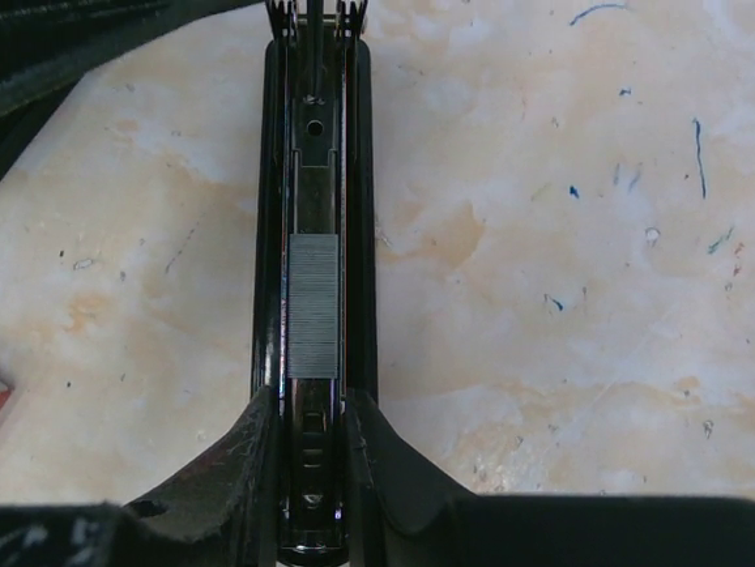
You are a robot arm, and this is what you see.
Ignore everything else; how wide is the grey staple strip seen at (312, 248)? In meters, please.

0.011 m.

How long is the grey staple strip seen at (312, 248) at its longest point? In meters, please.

0.033 m.

